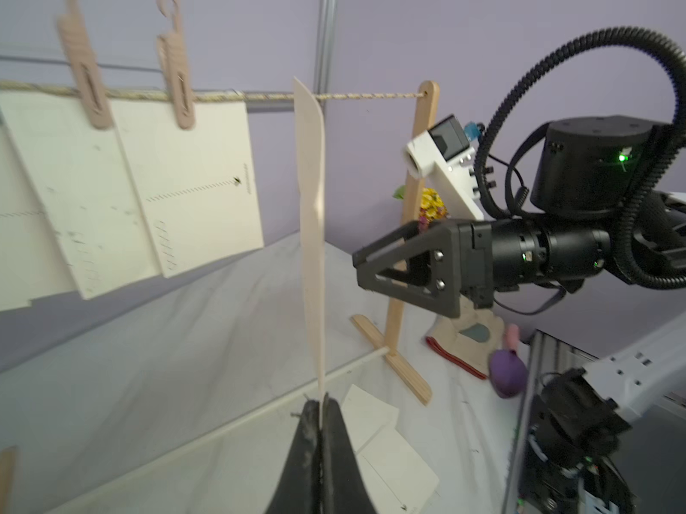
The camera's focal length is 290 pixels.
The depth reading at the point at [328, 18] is 74.2 centimetres.
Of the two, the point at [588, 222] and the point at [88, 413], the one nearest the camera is the point at [588, 222].
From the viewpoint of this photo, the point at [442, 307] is 22.6 centimetres away.
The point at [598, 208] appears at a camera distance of 22.7 centimetres.
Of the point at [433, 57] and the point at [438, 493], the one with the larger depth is the point at [433, 57].
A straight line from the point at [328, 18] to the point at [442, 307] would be 81.4 centimetres long.
